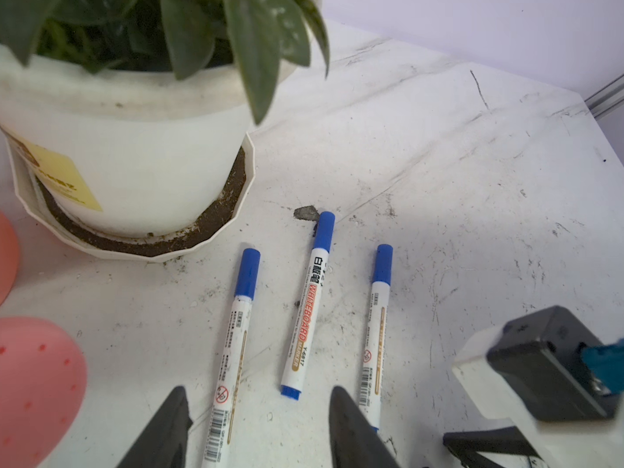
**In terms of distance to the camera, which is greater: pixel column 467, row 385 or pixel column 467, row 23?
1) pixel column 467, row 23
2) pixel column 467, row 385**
1) pixel column 467, row 23

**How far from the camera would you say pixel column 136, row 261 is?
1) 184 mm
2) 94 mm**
1) 184 mm

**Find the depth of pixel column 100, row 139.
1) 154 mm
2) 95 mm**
2) 95 mm

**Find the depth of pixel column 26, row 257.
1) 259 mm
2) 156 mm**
2) 156 mm

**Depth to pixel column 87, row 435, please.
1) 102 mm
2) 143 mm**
2) 143 mm

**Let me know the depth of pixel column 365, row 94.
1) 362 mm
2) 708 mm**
1) 362 mm

